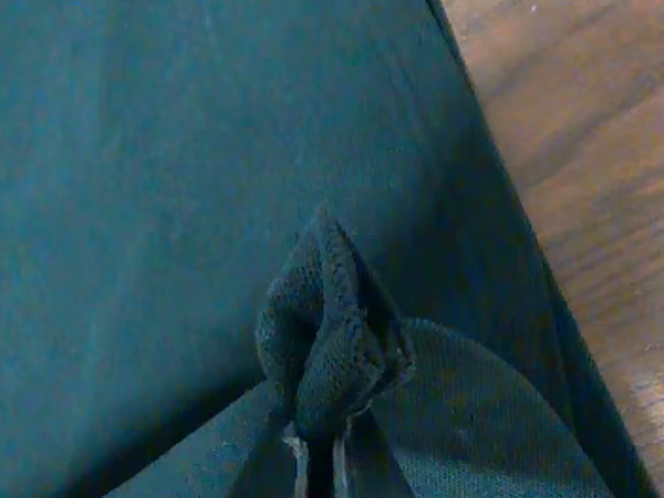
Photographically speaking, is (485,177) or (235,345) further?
(235,345)

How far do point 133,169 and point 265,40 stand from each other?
6.5cm

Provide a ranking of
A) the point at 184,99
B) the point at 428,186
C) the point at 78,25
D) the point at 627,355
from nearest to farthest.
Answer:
the point at 627,355
the point at 428,186
the point at 184,99
the point at 78,25

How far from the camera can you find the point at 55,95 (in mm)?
236

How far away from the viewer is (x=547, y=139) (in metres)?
0.164

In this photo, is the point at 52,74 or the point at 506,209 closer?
the point at 506,209

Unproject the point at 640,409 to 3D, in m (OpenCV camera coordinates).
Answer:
(0.073, 0.038, 0.148)

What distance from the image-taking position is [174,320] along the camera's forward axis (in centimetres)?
20.3

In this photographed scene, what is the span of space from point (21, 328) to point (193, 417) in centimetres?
8.3

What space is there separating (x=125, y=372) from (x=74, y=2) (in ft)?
0.482

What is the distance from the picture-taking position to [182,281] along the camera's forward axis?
20.4 centimetres

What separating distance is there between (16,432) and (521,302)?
18.6cm

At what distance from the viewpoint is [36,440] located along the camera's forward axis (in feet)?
0.727

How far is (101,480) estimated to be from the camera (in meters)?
0.211

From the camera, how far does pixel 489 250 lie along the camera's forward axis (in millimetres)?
167

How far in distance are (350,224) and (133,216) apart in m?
0.082

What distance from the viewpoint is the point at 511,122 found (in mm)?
169

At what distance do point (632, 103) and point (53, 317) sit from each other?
0.663 feet

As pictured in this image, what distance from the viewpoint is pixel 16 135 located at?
24.3 centimetres

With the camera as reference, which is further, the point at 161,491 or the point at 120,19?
the point at 120,19

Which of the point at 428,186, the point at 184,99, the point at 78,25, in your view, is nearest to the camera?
the point at 428,186

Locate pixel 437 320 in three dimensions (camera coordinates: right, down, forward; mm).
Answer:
(29, 20, 170)

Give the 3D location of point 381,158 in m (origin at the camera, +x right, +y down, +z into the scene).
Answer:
(0.015, -0.027, 0.182)
